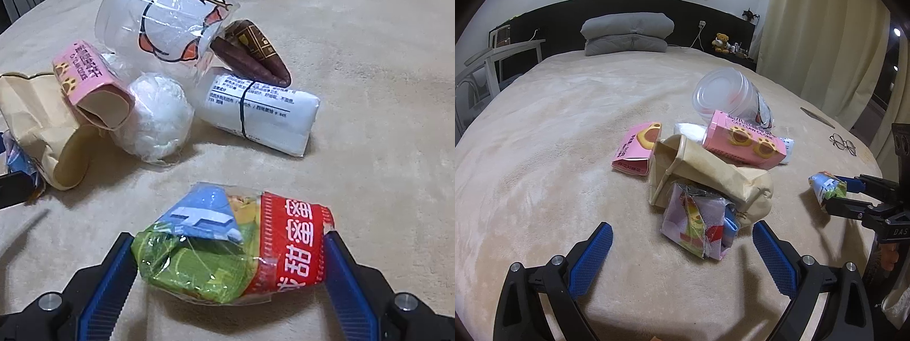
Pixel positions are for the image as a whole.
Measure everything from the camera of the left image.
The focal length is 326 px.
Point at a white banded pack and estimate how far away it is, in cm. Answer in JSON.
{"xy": [257, 113], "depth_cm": 17.4}
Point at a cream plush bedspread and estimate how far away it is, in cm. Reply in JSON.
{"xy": [414, 30], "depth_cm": 25.5}
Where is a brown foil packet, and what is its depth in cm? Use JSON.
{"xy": [257, 53], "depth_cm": 18.8}
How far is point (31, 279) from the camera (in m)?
0.155
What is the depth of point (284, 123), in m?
0.170
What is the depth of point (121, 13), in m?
0.167
